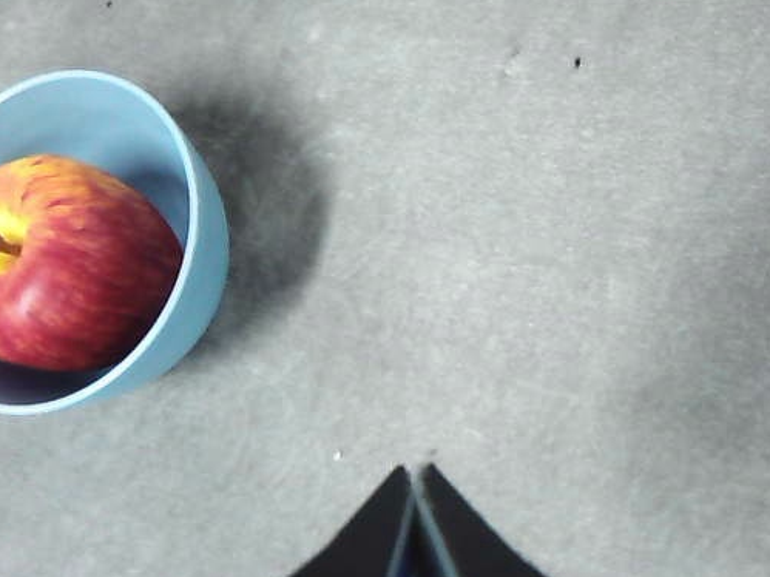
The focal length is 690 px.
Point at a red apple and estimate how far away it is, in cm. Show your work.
Pixel: (59, 263)
Edge pixels: (9, 361), (104, 171)
Size in the image = √((104 - 9)² + (361 - 171)²) = 212 px
Actual size ≈ 7.1 cm
Depth = focal length × actual size / size in the image = 690 × 7.1 / 212 = 23.1 cm
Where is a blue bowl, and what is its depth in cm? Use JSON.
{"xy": [196, 227], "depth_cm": 22.4}
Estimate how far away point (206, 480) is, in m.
0.266
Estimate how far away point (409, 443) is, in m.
0.248
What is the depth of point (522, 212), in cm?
25.2
